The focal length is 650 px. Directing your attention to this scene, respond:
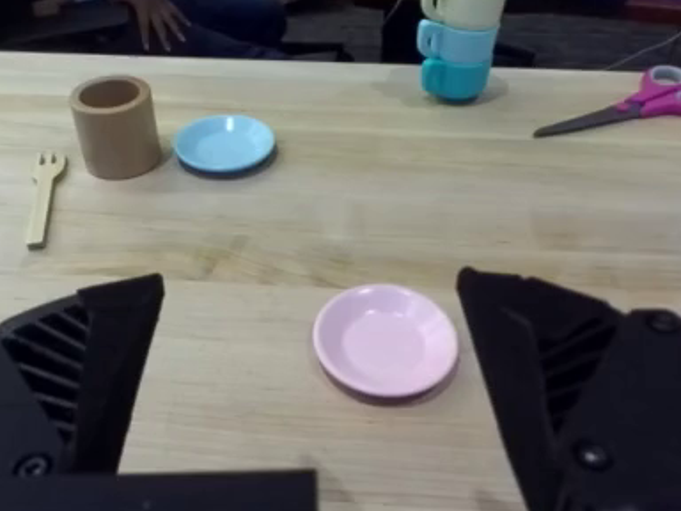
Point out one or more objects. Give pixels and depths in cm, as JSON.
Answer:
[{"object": "brown cylindrical container", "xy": [114, 126], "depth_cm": 44.9}, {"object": "light blue plate", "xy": [224, 144], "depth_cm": 51.2}, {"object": "small wooden fork", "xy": [43, 201], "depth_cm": 45.5}, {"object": "pink plate", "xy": [385, 341], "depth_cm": 36.7}]

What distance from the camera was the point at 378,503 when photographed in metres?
0.303

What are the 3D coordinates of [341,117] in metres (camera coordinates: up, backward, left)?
(0.119, -0.556, -0.001)

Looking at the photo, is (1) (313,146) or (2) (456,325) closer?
(2) (456,325)

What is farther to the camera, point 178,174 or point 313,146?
point 313,146

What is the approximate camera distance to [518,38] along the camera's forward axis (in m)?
2.233

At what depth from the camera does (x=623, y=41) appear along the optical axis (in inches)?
87.90

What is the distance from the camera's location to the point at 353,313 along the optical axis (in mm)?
381

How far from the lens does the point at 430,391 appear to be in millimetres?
349

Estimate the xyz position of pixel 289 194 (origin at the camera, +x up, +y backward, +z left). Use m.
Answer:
(0.045, -0.473, 0.037)

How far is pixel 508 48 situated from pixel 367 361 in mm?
1968

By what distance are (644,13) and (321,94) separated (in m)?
0.735

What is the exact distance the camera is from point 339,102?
577mm

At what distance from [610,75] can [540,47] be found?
1.697 metres

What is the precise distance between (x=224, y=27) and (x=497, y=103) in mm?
1221

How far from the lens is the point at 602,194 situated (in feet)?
1.591

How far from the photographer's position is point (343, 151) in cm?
51.8

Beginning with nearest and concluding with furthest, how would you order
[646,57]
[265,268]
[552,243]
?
1. [265,268]
2. [552,243]
3. [646,57]
